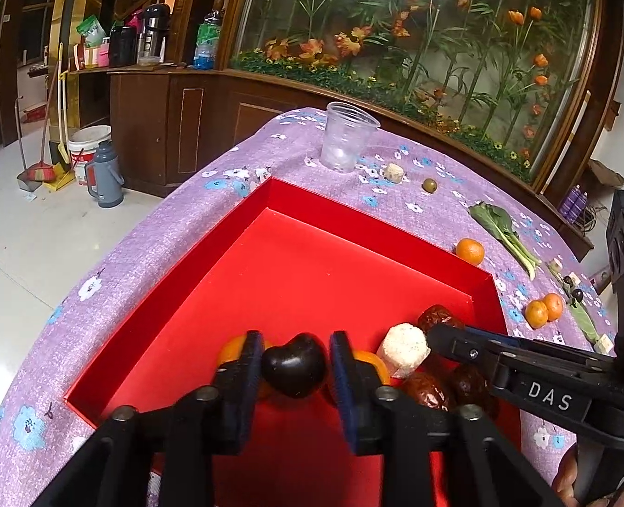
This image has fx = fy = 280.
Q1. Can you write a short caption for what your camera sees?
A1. A gripper holds a shiny dark fruit over a red tray containing other food items.

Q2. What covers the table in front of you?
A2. The table is covered with a purple cloth patterned with blue and white flowers.

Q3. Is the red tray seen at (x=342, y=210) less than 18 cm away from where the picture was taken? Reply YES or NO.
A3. NO

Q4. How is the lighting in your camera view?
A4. Bright and fairly even

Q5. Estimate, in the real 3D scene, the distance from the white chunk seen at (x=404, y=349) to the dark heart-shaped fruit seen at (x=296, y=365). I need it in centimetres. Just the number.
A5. 8.3

